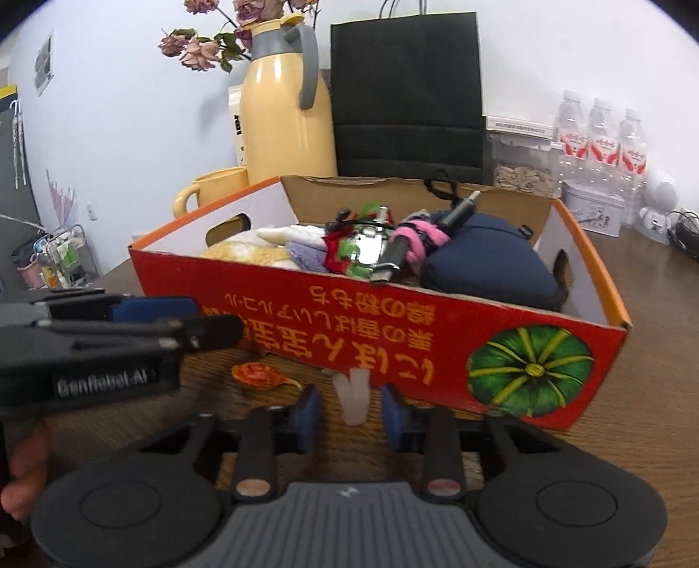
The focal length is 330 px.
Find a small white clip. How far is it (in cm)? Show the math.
Pixel: (353, 398)
Edge pixels: (350, 369), (355, 425)
Apparent size = √((355 - 350)² + (425 - 369)²) = 56 px
Physical size ≈ 3.0 cm
Depth = focal length × physical size / apparent size = 330 × 3.0 / 56 = 17.7 cm
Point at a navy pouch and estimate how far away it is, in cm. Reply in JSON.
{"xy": [485, 267], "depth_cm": 13.9}
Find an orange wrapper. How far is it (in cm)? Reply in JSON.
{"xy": [258, 375], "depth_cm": 18.2}
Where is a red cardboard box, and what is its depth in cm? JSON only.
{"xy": [393, 332], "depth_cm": 14.8}
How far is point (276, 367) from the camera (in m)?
0.197
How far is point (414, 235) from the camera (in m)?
0.151
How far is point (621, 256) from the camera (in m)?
0.321
